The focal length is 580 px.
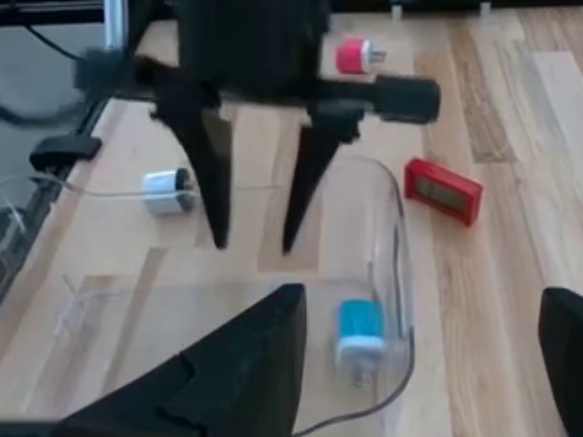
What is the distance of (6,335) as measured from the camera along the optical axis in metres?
0.43

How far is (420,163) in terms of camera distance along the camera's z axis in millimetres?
452

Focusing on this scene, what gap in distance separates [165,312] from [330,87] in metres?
0.22

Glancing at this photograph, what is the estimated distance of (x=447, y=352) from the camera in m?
0.37

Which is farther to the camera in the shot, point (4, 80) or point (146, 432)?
point (4, 80)

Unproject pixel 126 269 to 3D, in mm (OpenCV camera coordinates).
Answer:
(-123, 39, 461)

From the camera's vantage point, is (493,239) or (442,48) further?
(442,48)

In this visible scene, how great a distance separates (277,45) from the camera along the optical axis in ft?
0.88

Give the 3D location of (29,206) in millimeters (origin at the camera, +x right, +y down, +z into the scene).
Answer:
(-217, -11, 516)

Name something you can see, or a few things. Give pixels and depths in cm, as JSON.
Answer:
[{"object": "bin", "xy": [71, 324], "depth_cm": 43.1}]

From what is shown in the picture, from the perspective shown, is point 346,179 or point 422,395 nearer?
point 422,395

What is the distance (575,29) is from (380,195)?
357 mm

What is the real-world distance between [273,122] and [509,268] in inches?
10.71

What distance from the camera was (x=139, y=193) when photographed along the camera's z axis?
521 millimetres

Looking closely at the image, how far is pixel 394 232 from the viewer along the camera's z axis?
0.45 metres

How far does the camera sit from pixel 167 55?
2.251ft

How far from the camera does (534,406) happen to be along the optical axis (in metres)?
0.34

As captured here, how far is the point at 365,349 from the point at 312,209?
163mm
